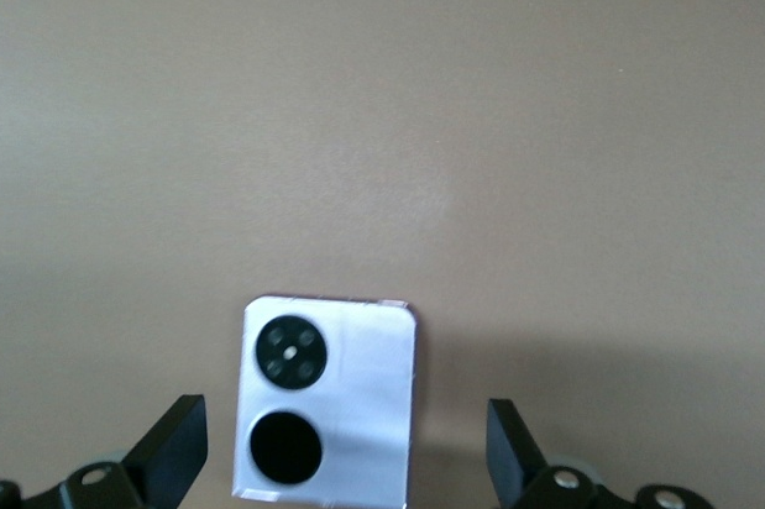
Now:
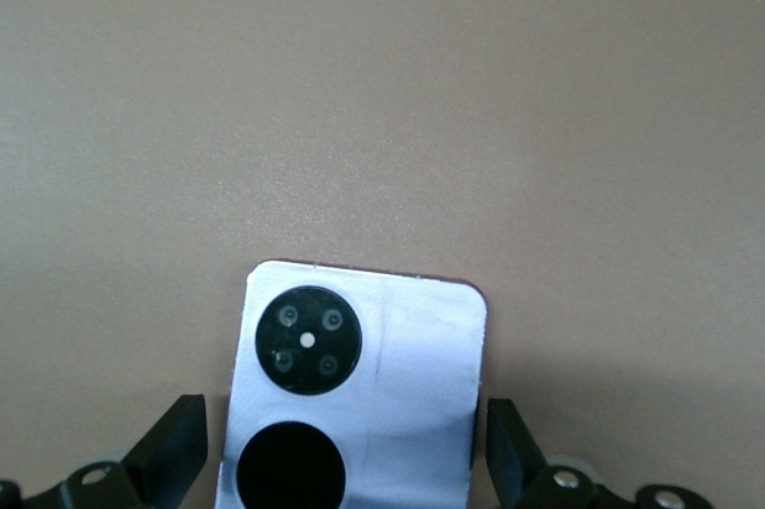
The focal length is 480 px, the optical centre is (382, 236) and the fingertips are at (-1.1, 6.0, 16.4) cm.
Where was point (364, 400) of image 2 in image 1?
[332, 392]
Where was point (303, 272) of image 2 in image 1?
[285, 304]
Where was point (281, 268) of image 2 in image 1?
[268, 302]
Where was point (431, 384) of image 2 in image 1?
[378, 380]
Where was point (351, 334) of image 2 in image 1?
[320, 346]
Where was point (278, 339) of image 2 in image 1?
[270, 353]
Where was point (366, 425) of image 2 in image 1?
[334, 411]
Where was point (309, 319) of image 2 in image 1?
[291, 337]
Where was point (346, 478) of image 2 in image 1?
[322, 448]
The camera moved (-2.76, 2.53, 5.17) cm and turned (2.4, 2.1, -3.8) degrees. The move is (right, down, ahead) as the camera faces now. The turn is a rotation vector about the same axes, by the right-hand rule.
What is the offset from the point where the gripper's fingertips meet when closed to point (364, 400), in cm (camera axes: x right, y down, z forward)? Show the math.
In image 1: (332, 392)
Lens distortion: small
Without the rotation = (332, 392) rotated by (-2.4, -2.1, 3.8) degrees = (302, 411)
Parallax in x = 302 - 364 = -62 px
Pixels from centre = 302 - 382 = -80 px
Depth = (focal length × move right - pixels from centre × move ahead) / parallax = (480 × (-2.76) - (-80) × 5.17) / (-62) = (-1324.8 - (-413.6)) / (-62) = -911.2 / (-62) = 14.7 cm
Right of the camera = (x - centre x) × depth / focal length = (364 - 382) × 14.7 / 480 = -0.6 cm
Down from the camera = (y - centre y) × depth / focal length = (400 - 236) × 14.7 / 480 = 5.0 cm
From the fingertips = (right, down, depth) - fingertips = (-0.6, 5.0, 14.7) - (-1.1, 6.0, 16.4) = (0.5, -1.0, -1.7) cm
Is that point where the fingertips would close? maybe
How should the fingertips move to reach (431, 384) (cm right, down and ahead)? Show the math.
In image 1: (378, 380)
Lens distortion: small
Without the rotation = (378, 380) rotated by (-2.4, -2.1, 3.8) degrees = (350, 401)
Parallax in x = 350 - 431 = -81 px
Pixels from centre = 350 - 382 = -32 px
Depth = (focal length × move right - pixels from centre × move ahead) / parallax = (480 × (-2.76) - (-32) × 5.17) / (-81) = (-1324.8 - (-165.44)) / (-81) = -1159.36 / (-81) = 14.3 cm
Right of the camera = (x - centre x) × depth / focal length = (431 - 382) × 14.3 / 480 = 1.5 cm
Down from the camera = (y - centre y) × depth / focal length = (384 - 236) × 14.3 / 480 = 4.4 cm
From the fingertips = (right, down, depth) - fingertips = (1.5, 4.4, 14.3) - (-1.1, 6.0, 16.4) = (2.6, -1.6, -2.1) cm
Is that point where the fingertips would close? maybe
